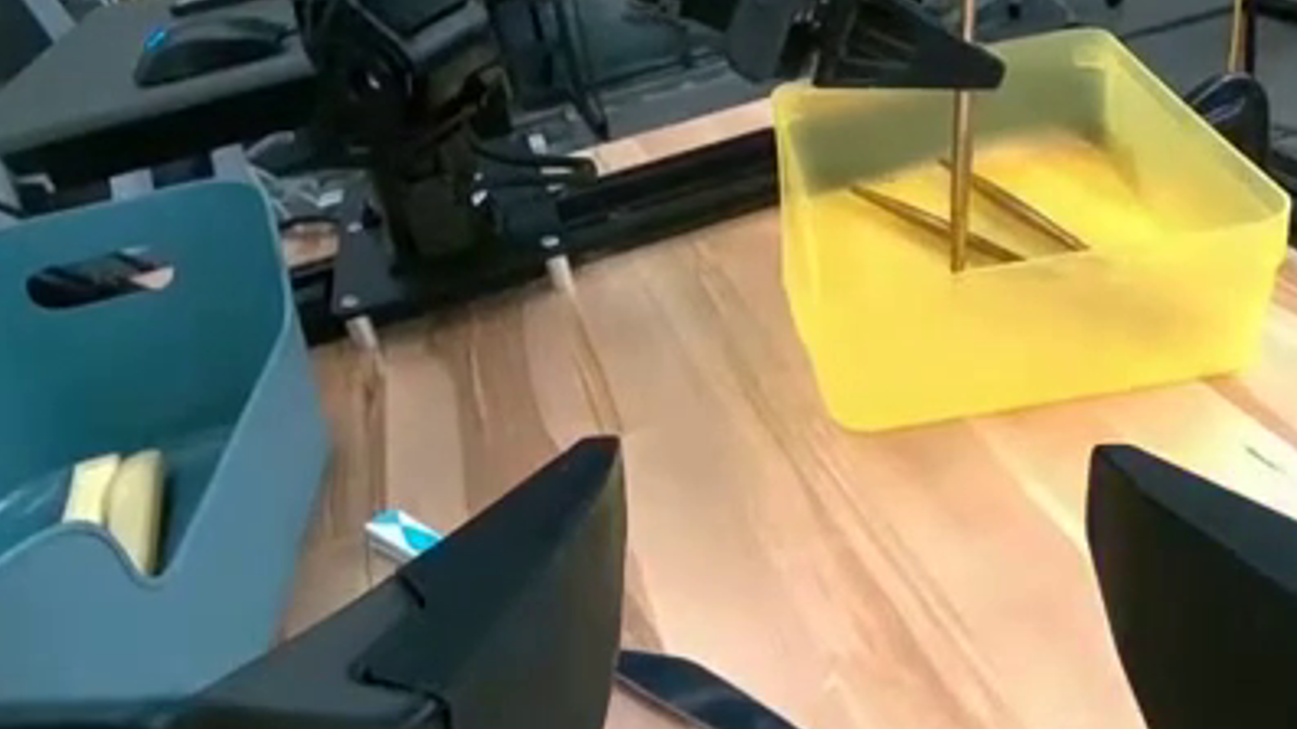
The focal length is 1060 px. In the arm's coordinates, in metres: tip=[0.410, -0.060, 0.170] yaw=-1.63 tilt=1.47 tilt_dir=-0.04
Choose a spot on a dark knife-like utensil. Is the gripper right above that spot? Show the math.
Dark knife-like utensil: at (739, 724)
Where the gripper would land: below the picture
Gap right in the picture ≈ -0.055 m
Gap up in the picture ≈ 0.129 m
Picture right, in the arm's axes = (cos(yaw), sin(yaw)) = (cos(-1.63), sin(-1.63)) = (-0.059, -0.998)
Picture up, in the arm's axes = (-sin(yaw), cos(yaw)) = (0.998, -0.059)
Move = gap right × picture right + gap up × picture up = -0.055 × (-0.059, -0.998) + 0.129 × (0.998, -0.059) = (0.132, 0.047) m
New position = tip + move = (0.410, -0.060) + (0.132, 0.047) = (0.542, -0.013) m
Length of the move = √(0.132² + 0.047²) = 0.140 m
Lined up (within 0.02 m)? 0.140 ≥ 0.02, so no
